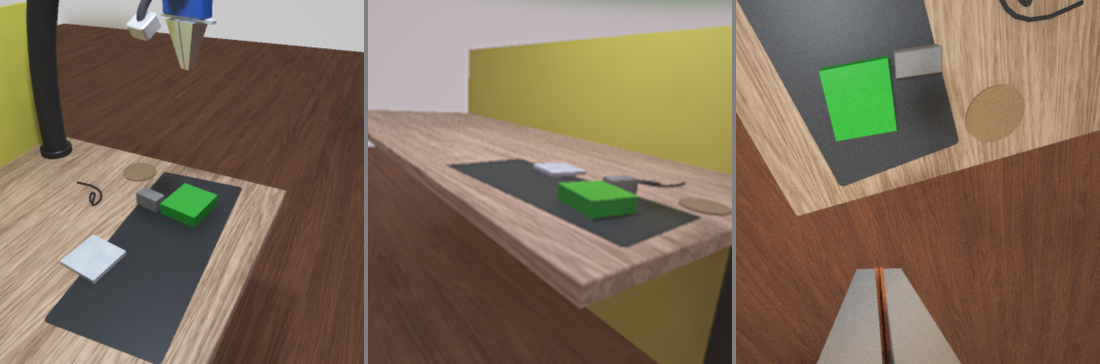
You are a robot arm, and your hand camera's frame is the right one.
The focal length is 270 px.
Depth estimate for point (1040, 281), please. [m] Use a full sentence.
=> The photo places point (1040, 281) at a depth of 1.87 metres.
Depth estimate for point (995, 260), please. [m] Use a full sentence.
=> The photo places point (995, 260) at a depth of 1.70 metres.
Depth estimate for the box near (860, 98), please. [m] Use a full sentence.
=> The photo places the box near (860, 98) at a depth of 0.35 metres.
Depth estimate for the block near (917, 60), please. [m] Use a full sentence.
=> The photo places the block near (917, 60) at a depth of 0.34 metres.
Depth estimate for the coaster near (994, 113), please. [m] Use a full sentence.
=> The photo places the coaster near (994, 113) at a depth of 0.44 metres.
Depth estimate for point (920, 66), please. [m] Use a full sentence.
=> The photo places point (920, 66) at a depth of 0.35 metres.
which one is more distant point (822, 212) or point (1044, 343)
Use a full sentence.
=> Comparing point (1044, 343) and point (822, 212), the more distant object is point (1044, 343).
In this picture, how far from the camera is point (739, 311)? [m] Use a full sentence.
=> The z-distance from the camera to point (739, 311) is 1.55 metres.
